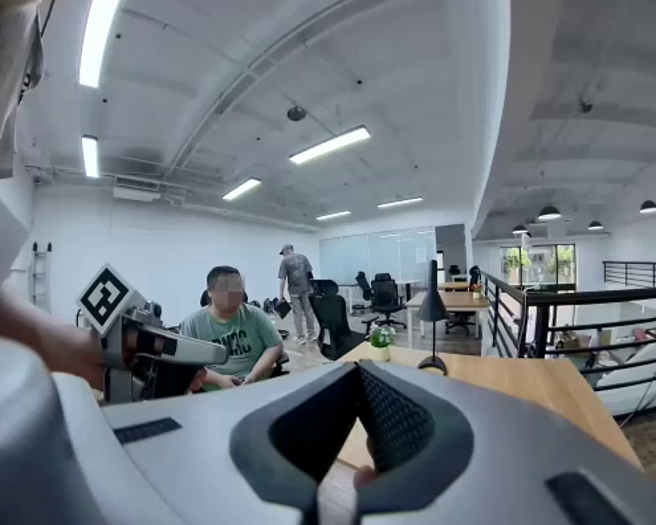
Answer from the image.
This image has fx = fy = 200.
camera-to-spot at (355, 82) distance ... 2.10 metres.
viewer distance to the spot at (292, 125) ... 3.02 metres.
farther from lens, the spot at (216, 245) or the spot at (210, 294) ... The spot at (216, 245).
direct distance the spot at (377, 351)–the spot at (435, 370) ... 0.31 metres.
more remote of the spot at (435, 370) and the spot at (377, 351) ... The spot at (377, 351).
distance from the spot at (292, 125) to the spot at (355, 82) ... 1.32 metres.
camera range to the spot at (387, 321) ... 3.51 metres.
